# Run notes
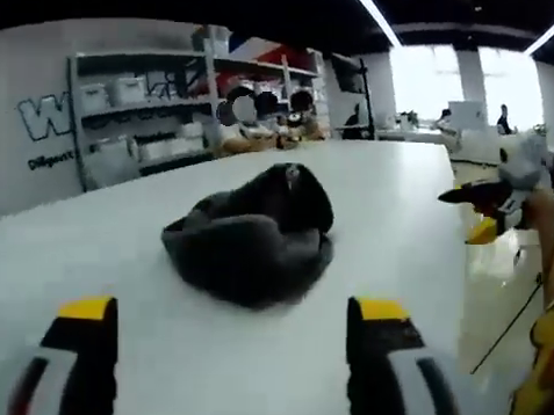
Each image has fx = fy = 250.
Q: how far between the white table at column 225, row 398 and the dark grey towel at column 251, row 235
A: ~163 millimeters
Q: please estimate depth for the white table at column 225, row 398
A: ~144 millimeters
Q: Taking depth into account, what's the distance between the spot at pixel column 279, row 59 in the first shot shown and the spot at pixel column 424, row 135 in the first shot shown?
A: ~3232 millimeters
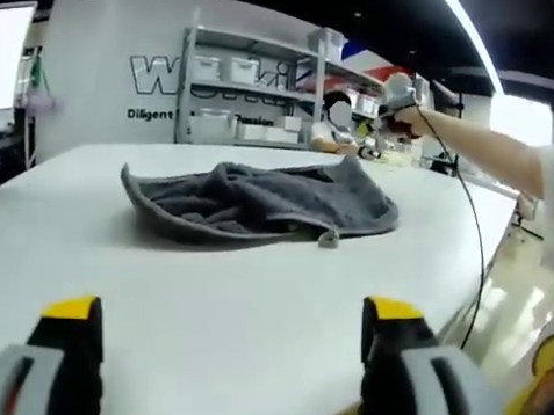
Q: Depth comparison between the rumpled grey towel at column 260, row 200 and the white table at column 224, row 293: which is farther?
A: The rumpled grey towel
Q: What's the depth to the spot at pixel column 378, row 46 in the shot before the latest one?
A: ~4750 millimeters
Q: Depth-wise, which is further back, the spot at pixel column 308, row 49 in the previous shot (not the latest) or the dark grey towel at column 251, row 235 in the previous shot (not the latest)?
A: The spot at pixel column 308, row 49 in the previous shot (not the latest)
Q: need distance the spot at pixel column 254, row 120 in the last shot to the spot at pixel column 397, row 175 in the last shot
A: ~2343 millimeters
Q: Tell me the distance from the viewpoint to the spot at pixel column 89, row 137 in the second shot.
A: ~1976 millimeters
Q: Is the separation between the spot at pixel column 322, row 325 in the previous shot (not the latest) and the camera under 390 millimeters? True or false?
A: True
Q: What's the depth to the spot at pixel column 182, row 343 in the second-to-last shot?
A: ~198 millimeters
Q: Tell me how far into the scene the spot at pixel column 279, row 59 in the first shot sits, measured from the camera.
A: ~4343 millimeters
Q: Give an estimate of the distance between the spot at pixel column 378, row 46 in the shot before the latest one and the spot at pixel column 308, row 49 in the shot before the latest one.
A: ~1932 millimeters
